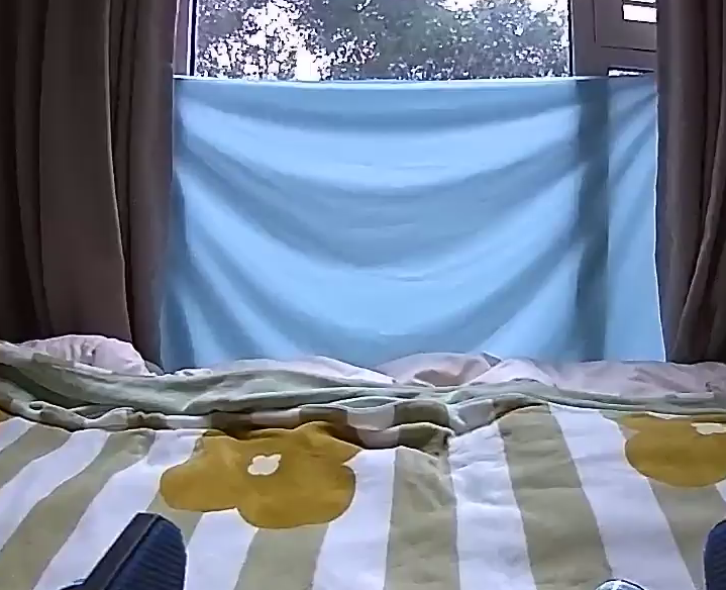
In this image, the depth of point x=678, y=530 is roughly 53 cm.
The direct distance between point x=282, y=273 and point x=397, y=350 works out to 30 cm.
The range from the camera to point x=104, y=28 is 107 cm.
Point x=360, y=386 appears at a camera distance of 91 cm.
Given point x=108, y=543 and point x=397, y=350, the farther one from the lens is point x=397, y=350.
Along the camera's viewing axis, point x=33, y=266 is 118 cm out.
